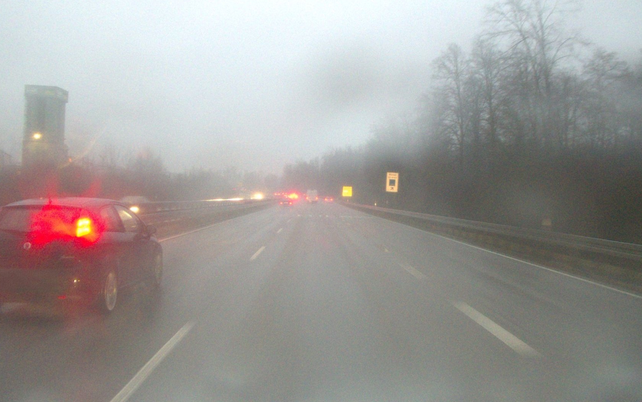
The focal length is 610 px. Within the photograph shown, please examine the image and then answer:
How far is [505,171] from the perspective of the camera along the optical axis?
31342mm

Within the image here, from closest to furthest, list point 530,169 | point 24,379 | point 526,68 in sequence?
point 24,379 → point 530,169 → point 526,68

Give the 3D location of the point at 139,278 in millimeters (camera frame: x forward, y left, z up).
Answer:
(8876, 2600, -1053)

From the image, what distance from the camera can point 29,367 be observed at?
5.55 metres

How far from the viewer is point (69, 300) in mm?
6371

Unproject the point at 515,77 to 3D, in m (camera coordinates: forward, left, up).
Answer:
(31.85, -10.14, 6.11)

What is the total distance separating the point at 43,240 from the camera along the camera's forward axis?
20.4ft

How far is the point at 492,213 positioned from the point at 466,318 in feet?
85.5

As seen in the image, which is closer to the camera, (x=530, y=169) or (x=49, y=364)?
(x=49, y=364)

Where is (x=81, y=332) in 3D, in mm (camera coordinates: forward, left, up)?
(6387, 2468, -1292)

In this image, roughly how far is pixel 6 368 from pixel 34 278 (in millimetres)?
801

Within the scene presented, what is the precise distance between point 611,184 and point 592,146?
11.0 m

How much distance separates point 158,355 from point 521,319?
15.6 ft

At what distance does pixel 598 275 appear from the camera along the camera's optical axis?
519 inches

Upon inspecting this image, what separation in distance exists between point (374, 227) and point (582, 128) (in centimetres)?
3279

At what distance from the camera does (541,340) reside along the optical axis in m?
6.84

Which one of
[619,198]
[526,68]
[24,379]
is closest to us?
[24,379]

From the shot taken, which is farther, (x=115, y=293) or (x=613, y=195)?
(x=613, y=195)

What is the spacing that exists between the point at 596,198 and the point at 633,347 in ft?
50.6

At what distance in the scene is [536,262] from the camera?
16050 millimetres

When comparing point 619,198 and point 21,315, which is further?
point 619,198

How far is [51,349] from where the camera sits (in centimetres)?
603

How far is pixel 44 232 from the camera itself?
625cm
